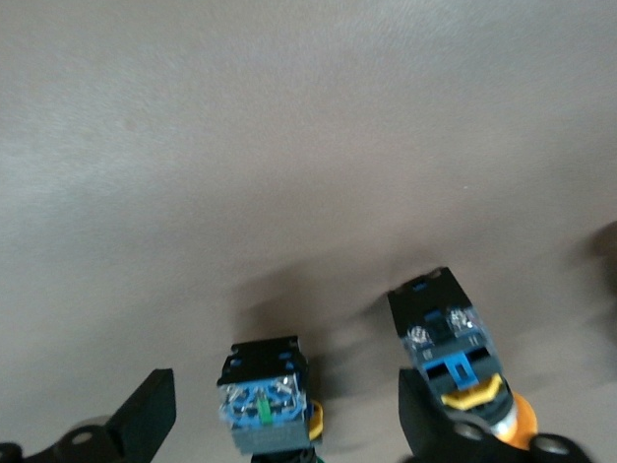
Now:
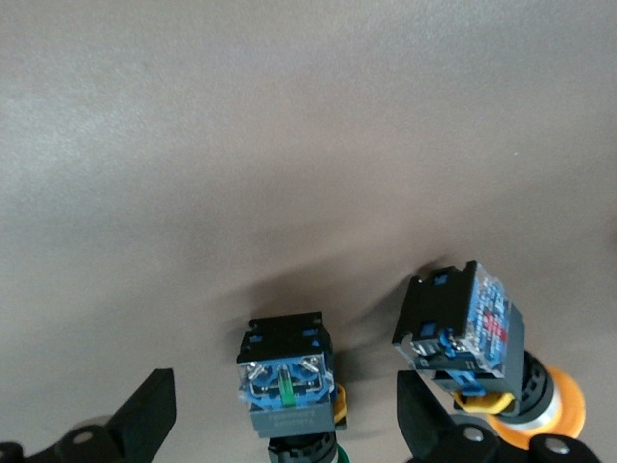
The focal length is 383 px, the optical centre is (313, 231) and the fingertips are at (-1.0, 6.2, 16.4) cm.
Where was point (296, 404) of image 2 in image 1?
[273, 423]
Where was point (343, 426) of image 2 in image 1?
[319, 442]
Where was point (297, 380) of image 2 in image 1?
[273, 400]
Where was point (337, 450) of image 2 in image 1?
out of view
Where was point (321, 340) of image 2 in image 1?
[294, 362]
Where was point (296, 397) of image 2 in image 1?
[273, 416]
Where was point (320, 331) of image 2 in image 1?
[294, 354]
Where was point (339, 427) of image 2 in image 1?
[315, 443]
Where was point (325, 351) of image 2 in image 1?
[297, 373]
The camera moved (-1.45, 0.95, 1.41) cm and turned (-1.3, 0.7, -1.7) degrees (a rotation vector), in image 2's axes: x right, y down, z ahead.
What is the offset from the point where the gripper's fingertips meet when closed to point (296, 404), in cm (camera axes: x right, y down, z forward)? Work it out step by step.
Same point in image 1: (273, 423)
Lens distortion: small
Corrected for the turn = (273, 423) rotated by (1.3, -0.7, 1.7) degrees = (263, 411)
Parallax in x = 263 - 296 = -33 px
Pixels from centre = 263 - 313 = -50 px
Depth = (focal length · move right - pixels from centre · move ahead) / parallax = (383 · (-1.45) - (-50) · 1.41) / (-33) = (-555.35 - (-70.5)) / (-33) = -484.85 / (-33) = 14.7 cm
Right of the camera = (x - centre x) · depth / focal length = (296 - 313) · 14.7 / 383 = -0.7 cm
Down from the camera = (y - centre y) · depth / focal length = (404 - 231) · 14.7 / 383 = 6.6 cm
Offset = (right, down, depth) - fingertips = (-0.7, 6.6, 14.7) - (-1.0, 6.2, 16.4) = (0.3, 0.4, -1.7) cm
Between the fingers? yes
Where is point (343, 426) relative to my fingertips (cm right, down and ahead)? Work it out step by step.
Same point in image 1: (319, 442)
Lens distortion: small
Corrected for the turn = (319, 442) rotated by (1.3, -0.7, 1.7) degrees = (308, 431)
Parallax in x = 308 - 343 = -35 px
Pixels from centre = 308 - 313 = -5 px
Depth = (focal length · move right - pixels from centre · move ahead) / parallax = (383 · (-1.45) - (-5) · 1.41) / (-35) = (-555.35 - (-7.05)) / (-35) = -548.3 / (-35) = 15.7 cm
Right of the camera = (x - centre x) · depth / focal length = (343 - 313) · 15.7 / 383 = 1.2 cm
Down from the camera = (y - centre y) · depth / focal length = (426 - 231) · 15.7 / 383 = 8.0 cm
Offset = (right, down, depth) - fingertips = (1.2, 8.0, 15.7) - (-1.0, 6.2, 16.4) = (2.2, 1.8, -0.7) cm
Between the fingers? maybe
